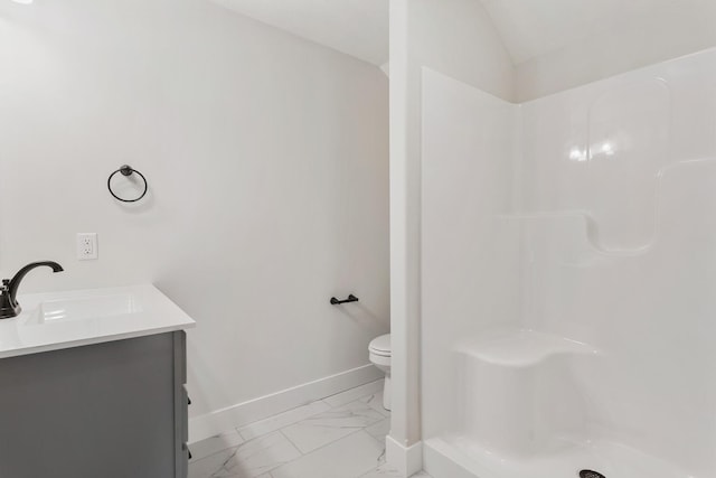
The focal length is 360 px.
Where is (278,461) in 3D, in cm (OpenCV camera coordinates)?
(-40, 110, 176)

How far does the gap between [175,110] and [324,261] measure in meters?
1.24

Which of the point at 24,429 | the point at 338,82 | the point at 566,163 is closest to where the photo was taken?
the point at 24,429

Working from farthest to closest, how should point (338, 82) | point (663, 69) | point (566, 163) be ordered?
point (338, 82)
point (566, 163)
point (663, 69)

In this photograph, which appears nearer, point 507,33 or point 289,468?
point 289,468

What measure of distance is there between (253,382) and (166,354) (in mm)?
1174

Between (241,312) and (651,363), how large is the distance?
2062 millimetres

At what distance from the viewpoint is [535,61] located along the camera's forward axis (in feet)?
7.31

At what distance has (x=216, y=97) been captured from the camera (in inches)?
77.6

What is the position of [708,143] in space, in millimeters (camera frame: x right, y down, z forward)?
(1452, -394, 1475)

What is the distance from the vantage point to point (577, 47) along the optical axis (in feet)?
6.70

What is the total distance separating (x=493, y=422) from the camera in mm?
1639

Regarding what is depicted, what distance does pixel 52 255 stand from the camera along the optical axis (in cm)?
154

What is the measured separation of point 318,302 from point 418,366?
91 cm

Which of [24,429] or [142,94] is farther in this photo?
[142,94]

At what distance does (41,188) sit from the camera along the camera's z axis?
5.03ft

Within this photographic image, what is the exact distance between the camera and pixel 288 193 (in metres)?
2.25

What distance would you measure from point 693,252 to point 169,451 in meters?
2.11

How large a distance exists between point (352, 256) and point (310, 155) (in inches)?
30.4

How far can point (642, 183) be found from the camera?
167 cm

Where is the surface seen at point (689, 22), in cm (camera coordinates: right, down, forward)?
(153, -100, 164)

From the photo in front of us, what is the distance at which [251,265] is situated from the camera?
6.95 ft
